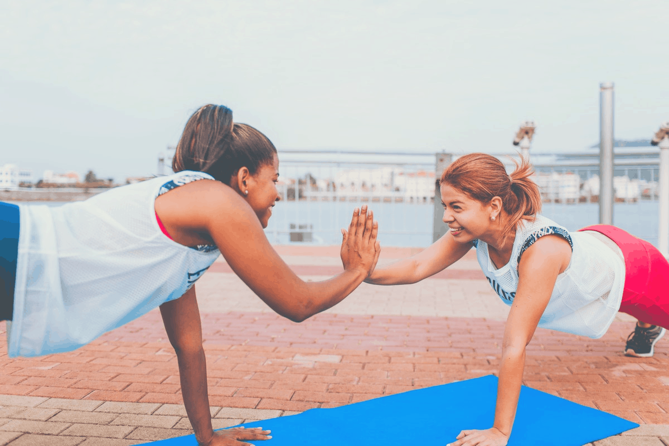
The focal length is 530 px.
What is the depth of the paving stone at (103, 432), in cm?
259.8
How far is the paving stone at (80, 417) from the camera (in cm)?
276.2
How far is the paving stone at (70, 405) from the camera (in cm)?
293.0
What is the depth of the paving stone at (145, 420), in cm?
273.6
